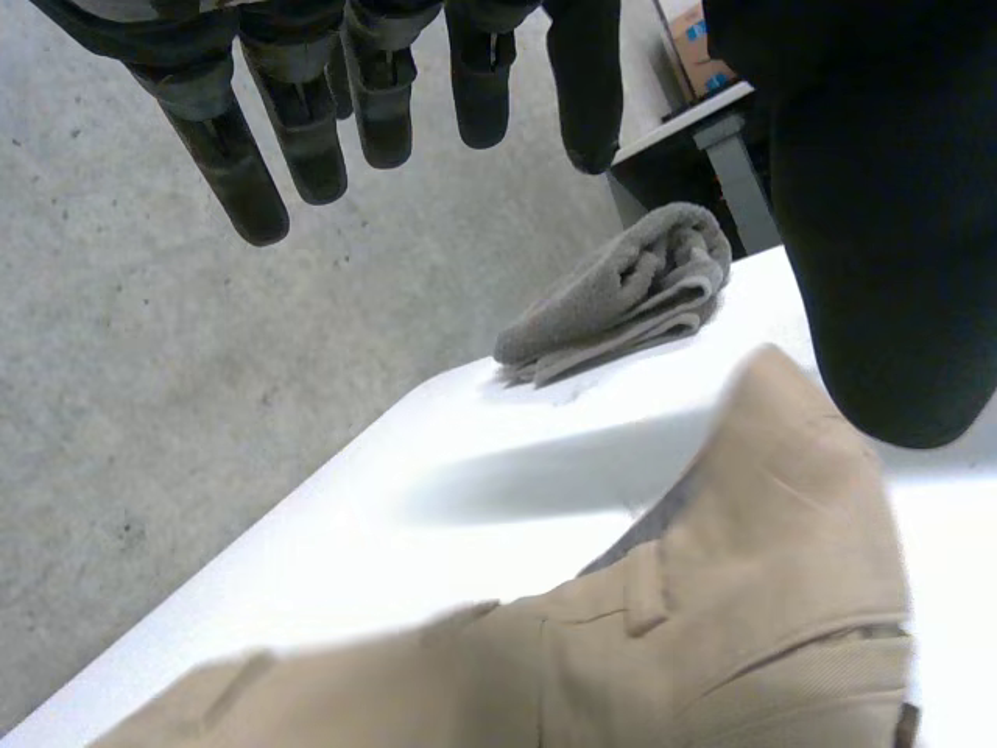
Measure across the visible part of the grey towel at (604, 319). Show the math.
Physical span ≈ 23.6 cm
Opposite edges: (519, 379), (724, 236)
Apparent span = sqrt((724 - 519)^2 + (379 - 236)^2) = 250 px
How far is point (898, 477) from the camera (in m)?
0.238
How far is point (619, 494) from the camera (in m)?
0.331
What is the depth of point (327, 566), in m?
0.445
